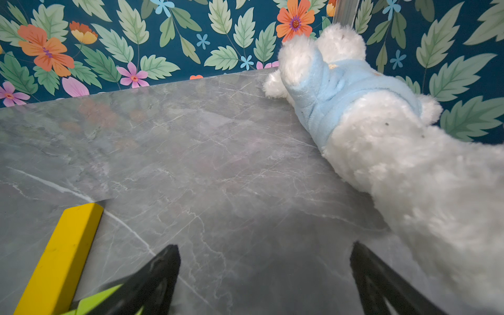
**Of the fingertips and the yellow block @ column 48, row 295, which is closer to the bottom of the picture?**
the yellow block @ column 48, row 295

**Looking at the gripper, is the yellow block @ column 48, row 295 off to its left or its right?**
left

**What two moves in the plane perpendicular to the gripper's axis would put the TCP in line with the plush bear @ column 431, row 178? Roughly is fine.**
right 10 cm, then up 3 cm

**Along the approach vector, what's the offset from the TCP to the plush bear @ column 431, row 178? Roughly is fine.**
around 2 cm

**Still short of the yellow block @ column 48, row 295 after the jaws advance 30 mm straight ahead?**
no

